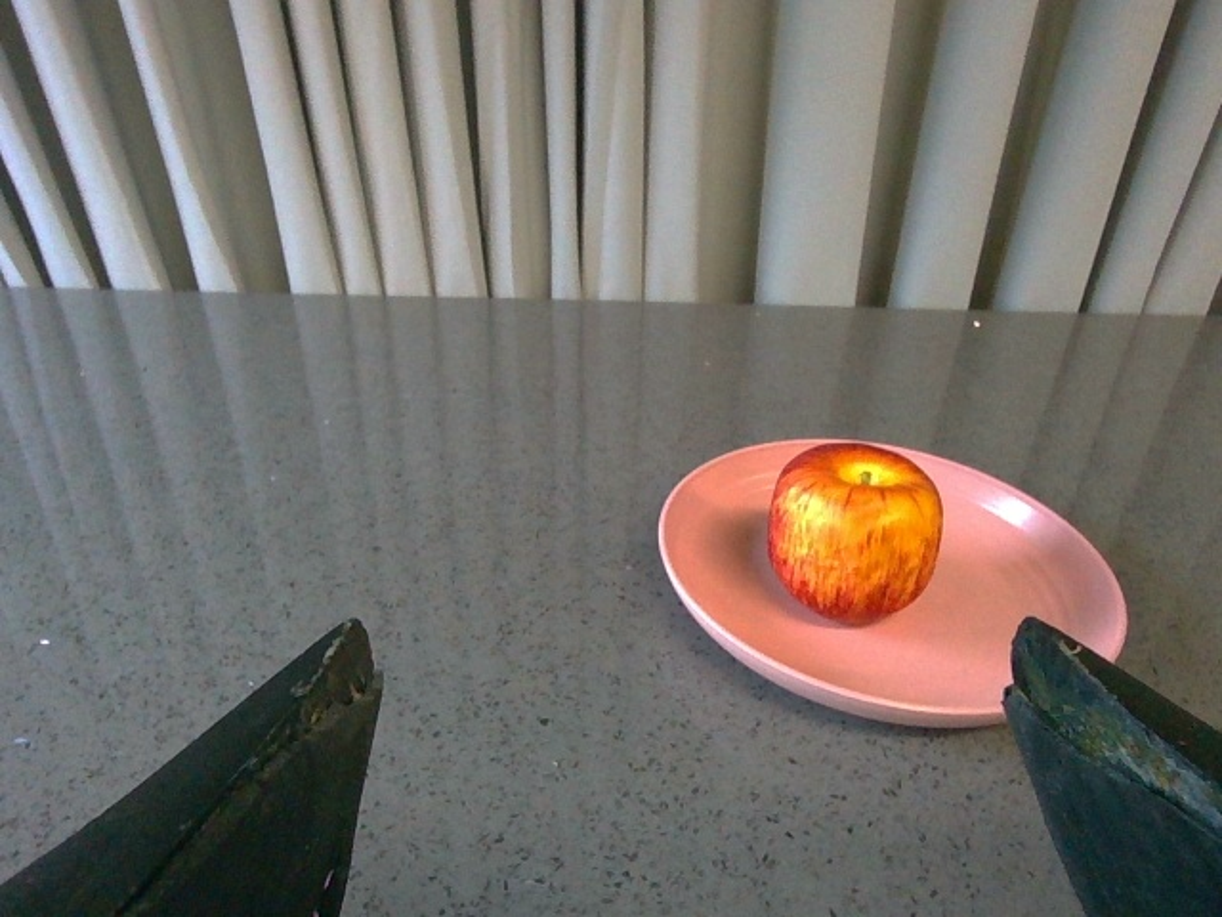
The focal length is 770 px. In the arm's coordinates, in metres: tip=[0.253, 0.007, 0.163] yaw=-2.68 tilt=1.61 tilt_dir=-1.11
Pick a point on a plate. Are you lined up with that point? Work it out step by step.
Plate: at (1012, 574)
Going straight down, the gripper lands: below the image
Offset right in the image ≈ 0.183 m
Offset up in the image ≈ 0.211 m
Image right, in the arm's axes = (cos(yaw), sin(yaw)) = (cos(-2.68), sin(-2.68)) = (-0.895, -0.445)
Image up, in the arm's axes = (-sin(yaw), cos(yaw)) = (0.445, -0.895)
Move = offset right × image right + offset up × image up = 0.183 × (-0.895, -0.445) + 0.211 × (0.445, -0.895) = (-0.070, -0.270) m
Goal = tip + move = (0.253, 0.007) + (-0.070, -0.270) = (0.183, -0.263) m
Length of the move = √((-0.070)² + (-0.270)²) = 0.279 m
Lined up (within 0.02 m)? 0.279 ≥ 0.02, so no
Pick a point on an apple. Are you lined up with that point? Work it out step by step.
Apple: at (856, 530)
Going straight down, the gripper lands: below the image
Offset right in the image ≈ 0.087 m
Offset up in the image ≈ 0.167 m
Image right, in the arm's axes = (cos(yaw), sin(yaw)) = (cos(-2.68), sin(-2.68)) = (-0.895, -0.445)
Image up, in the arm's axes = (-sin(yaw), cos(yaw)) = (0.445, -0.895)
Move = offset right × image right + offset up × image up = 0.087 × (-0.895, -0.445) + 0.167 × (0.445, -0.895) = (-0.004, -0.188) m
Goal = tip + move = (0.253, 0.007) + (-0.004, -0.188) = (0.249, -0.181) m
Length of the move = √((-0.004)² + (-0.188)²) = 0.188 m
Lined up (within 0.02 m)? 0.188 ≥ 0.02, so no
